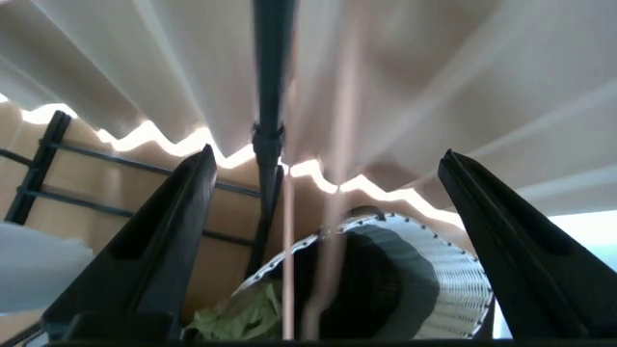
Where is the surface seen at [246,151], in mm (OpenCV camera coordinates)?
(-212, -82, 1087)

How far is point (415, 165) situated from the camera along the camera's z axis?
2.639 feet

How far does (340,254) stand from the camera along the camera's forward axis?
952mm

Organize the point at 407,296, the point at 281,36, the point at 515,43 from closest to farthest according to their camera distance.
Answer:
the point at 281,36 < the point at 515,43 < the point at 407,296

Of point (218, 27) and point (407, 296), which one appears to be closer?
point (218, 27)

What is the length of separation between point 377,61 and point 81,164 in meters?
1.039

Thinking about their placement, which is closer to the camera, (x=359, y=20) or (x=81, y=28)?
(x=359, y=20)

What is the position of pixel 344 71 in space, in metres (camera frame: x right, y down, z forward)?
(0.057, -0.160, 0.482)

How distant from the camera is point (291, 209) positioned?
3.509 ft

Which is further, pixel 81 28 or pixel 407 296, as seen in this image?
pixel 407 296

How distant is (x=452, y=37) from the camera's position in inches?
14.45

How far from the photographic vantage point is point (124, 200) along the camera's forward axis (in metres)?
1.023

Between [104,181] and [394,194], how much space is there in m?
0.983

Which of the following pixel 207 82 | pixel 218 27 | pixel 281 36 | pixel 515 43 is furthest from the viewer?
pixel 207 82

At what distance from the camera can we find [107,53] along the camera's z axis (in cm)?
57.0

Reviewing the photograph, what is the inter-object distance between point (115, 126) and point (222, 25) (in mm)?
720

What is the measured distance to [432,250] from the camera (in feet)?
2.498

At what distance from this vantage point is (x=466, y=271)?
28.54 inches

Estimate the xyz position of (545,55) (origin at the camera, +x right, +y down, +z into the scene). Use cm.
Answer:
(27.9, -14.2, 36.4)

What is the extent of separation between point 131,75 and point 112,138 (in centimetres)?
49.5

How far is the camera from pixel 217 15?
1.390 feet

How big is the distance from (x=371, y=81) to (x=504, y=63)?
0.588ft

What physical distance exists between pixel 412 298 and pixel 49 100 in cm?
125.3
